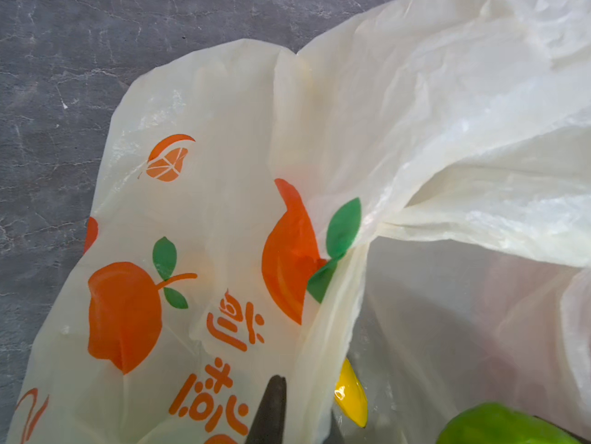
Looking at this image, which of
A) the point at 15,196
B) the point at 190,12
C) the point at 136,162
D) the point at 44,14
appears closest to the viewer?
the point at 136,162

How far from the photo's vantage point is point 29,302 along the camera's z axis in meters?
0.20

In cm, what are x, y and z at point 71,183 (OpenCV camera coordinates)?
(-16.3, -2.6, 22.2)

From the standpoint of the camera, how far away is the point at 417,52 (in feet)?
0.25

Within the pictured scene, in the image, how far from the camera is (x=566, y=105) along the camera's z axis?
73 mm

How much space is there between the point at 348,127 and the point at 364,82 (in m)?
0.01

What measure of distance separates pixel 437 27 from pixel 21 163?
0.878ft

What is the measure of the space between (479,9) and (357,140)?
46 millimetres

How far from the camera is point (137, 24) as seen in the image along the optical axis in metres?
0.27

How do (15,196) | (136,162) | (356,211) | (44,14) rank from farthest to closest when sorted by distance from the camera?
1. (44,14)
2. (15,196)
3. (136,162)
4. (356,211)

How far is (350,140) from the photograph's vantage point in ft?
0.25

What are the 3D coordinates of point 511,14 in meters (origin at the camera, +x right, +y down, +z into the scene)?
(0.054, -0.048, 0.077)

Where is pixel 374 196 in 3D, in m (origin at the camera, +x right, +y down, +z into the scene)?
(0.017, -0.005, 0.065)

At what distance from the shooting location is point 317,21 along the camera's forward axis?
0.35m

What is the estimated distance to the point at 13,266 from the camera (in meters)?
0.20

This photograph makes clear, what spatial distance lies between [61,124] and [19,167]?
0.04 meters

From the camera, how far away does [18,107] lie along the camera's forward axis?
0.22 meters

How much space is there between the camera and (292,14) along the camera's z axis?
1.109ft

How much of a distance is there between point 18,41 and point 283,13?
0.782 ft

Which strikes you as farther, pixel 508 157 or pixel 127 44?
pixel 127 44

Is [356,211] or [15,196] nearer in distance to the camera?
[356,211]

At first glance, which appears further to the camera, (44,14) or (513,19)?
(44,14)

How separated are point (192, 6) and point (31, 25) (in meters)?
0.13
